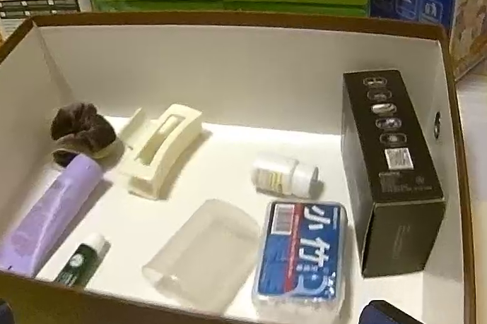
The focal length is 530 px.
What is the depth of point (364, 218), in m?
0.301
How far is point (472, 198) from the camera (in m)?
0.356
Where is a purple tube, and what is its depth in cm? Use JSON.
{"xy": [37, 236], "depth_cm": 38.1}
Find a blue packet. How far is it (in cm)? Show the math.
Pixel: (300, 277)
Edges: (260, 259), (341, 265)
Span in pixels = √((341 - 260)² + (265 - 259)²) = 81 px
Actual span ≈ 5.0 cm
Depth = focal length × actual span / span in pixels = 530 × 5.0 / 81 = 32.7 cm
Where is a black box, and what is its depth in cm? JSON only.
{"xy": [390, 171], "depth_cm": 28.8}
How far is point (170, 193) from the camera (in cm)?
40.6
